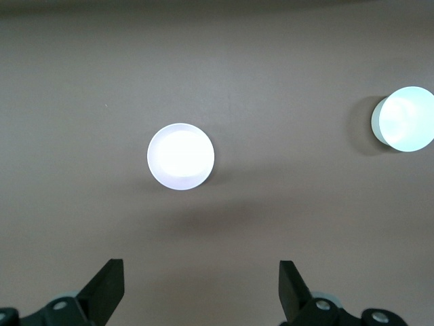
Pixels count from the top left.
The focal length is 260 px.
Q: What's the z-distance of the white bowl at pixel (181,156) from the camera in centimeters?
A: around 51.4 centimeters
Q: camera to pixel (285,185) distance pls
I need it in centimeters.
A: around 52.8 centimeters
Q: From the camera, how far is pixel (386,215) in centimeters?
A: around 54.3 centimeters
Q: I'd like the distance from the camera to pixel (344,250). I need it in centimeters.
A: around 54.7 centimeters
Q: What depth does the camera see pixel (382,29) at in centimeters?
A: around 50.2 centimeters
